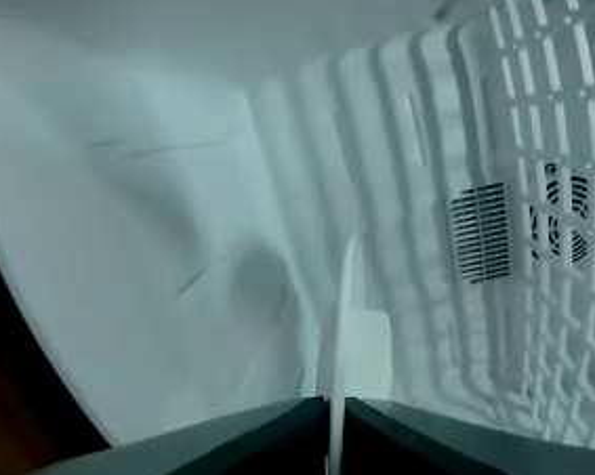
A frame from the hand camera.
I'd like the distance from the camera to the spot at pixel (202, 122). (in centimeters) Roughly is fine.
Around 19 centimeters.

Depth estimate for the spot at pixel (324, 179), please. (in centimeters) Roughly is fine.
Around 26 centimeters.

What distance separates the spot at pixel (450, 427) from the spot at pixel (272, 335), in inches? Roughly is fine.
Around 6 inches.

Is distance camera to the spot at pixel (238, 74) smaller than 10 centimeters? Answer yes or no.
No.

